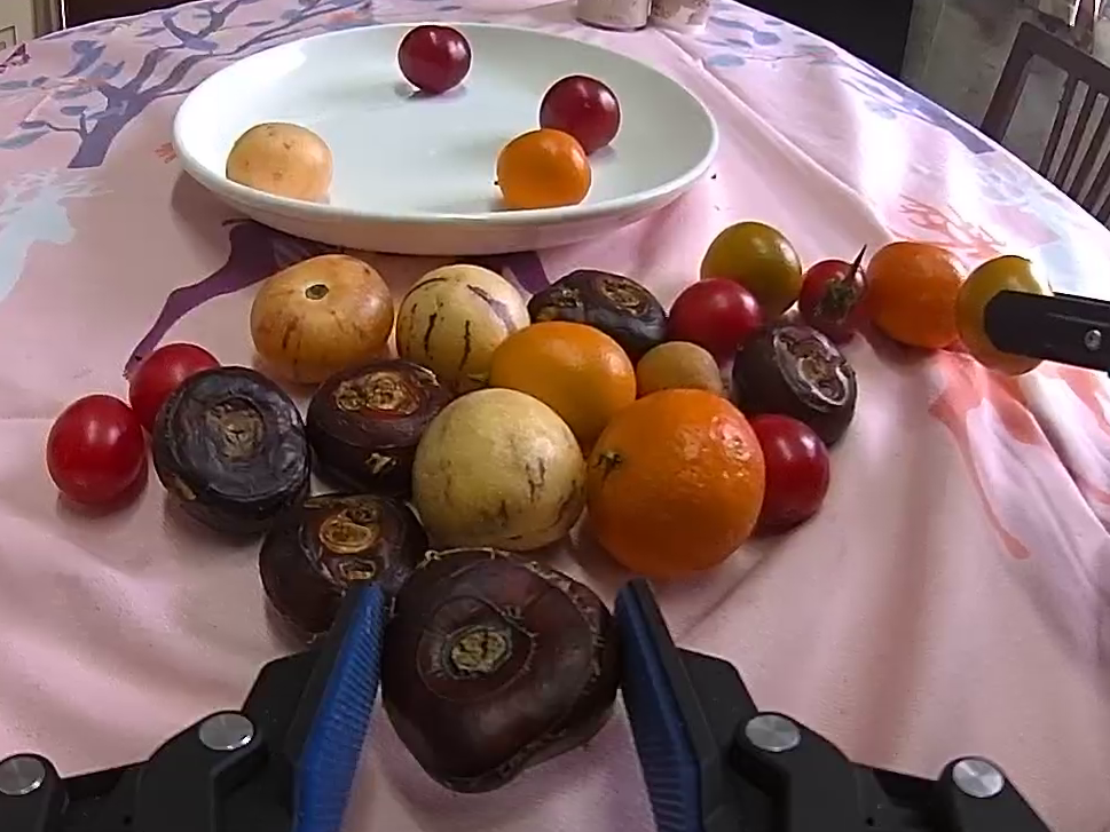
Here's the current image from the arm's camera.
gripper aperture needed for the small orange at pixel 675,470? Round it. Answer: 4 centimetres
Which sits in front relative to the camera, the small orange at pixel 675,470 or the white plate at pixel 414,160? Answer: The small orange
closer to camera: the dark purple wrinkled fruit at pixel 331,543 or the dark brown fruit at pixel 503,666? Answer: The dark brown fruit
